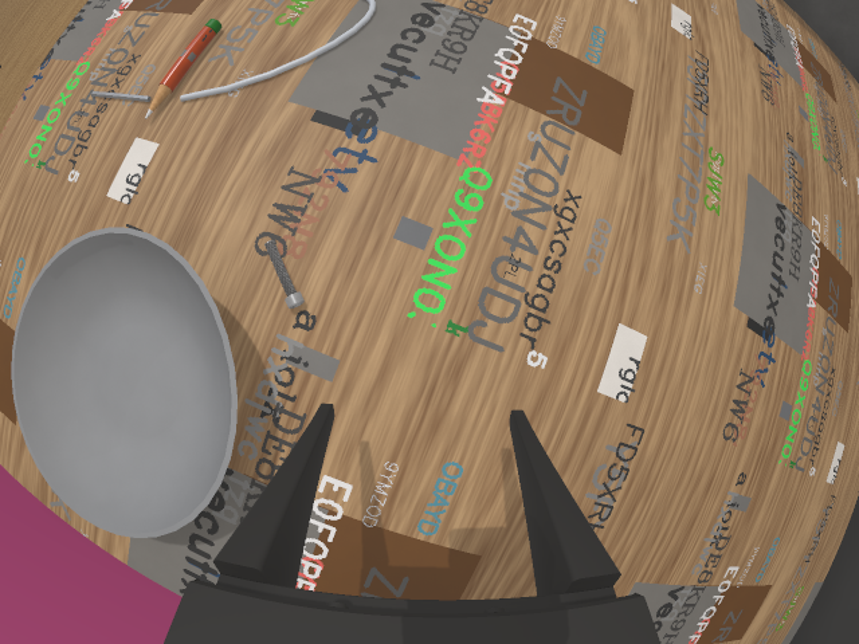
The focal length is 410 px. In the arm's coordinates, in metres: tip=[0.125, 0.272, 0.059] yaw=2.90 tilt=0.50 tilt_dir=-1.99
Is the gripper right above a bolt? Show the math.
Bolt: at (283, 277)
Where the gripper would land: (412, 396)
Error right in the picture: about -0.070 m
Error up in the picture: about 0.060 m
Picture right, in the arm's axes = (cos(yaw), sin(yaw)) = (cos(2.90), sin(2.90)) = (-0.971, 0.239)
Picture up, in the arm's axes = (-sin(yaw), cos(yaw)) = (-0.239, -0.971)
Move = error right * picture right + error up * picture up = -0.070 * (-0.971, 0.239) + 0.060 * (-0.239, -0.971) = (0.054, -0.075) m
Target = tip + move = (0.125, 0.272) + (0.054, -0.075) = (0.179, 0.197) m
Length of the move = sqrt(0.054^2 + (-0.075)^2) = 0.092 m
Lined up (within 0.02 m)? 0.092 >= 0.02, so no
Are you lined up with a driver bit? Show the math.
Driver bit: at (121, 95)
Where the gripper would land: (412, 396)
Error right in the picture: about -0.219 m
Error up in the picture: about 0.191 m
Picture right, in the arm's axes = (cos(yaw), sin(yaw)) = (cos(2.90), sin(2.90)) = (-0.971, 0.239)
Picture up, in the arm's axes = (-sin(yaw), cos(yaw)) = (-0.239, -0.971)
Move = error right * picture right + error up * picture up = -0.219 * (-0.971, 0.239) + 0.191 * (-0.239, -0.971) = (0.167, -0.238) m
Target = tip + move = (0.125, 0.272) + (0.167, -0.238) = (0.292, 0.034) m
Length of the move = sqrt(0.167^2 + (-0.238)^2) = 0.291 m
Lined up (within 0.02 m)? 0.291 >= 0.02, so no
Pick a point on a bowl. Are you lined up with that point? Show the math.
Bowl: at (125, 383)
Where the gripper would land: (412, 396)
Error right in the picture: about -0.172 m
Error up in the picture: about -0.004 m
Picture right, in the arm's axes = (cos(yaw), sin(yaw)) = (cos(2.90), sin(2.90)) = (-0.971, 0.239)
Picture up, in the arm's axes = (-sin(yaw), cos(yaw)) = (-0.239, -0.971)
Move = error right * picture right + error up * picture up = -0.172 * (-0.971, 0.239) + (-0.004) * (-0.239, -0.971) = (0.168, -0.037) m
Target = tip + move = (0.125, 0.272) + (0.168, -0.037) = (0.293, 0.235) m
Length of the move = sqrt(0.168^2 + (-0.037)^2) = 0.172 m
Lined up (within 0.02 m)? 0.172 >= 0.02, so no
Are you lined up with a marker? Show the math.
Marker: at (184, 62)
Where the gripper would land: (412, 396)
Error right in the picture: about -0.165 m
Error up in the picture: about 0.206 m
Picture right, in the arm's axes = (cos(yaw), sin(yaw)) = (cos(2.90), sin(2.90)) = (-0.971, 0.239)
Picture up, in the arm's axes = (-sin(yaw), cos(yaw)) = (-0.239, -0.971)
Move = error right * picture right + error up * picture up = -0.165 * (-0.971, 0.239) + 0.206 * (-0.239, -0.971) = (0.111, -0.239) m
Target = tip + move = (0.125, 0.272) + (0.111, -0.239) = (0.236, 0.033) m
Length of the move = sqrt(0.111^2 + (-0.239)^2) = 0.264 m
Lined up (within 0.02 m)? 0.264 >= 0.02, so no
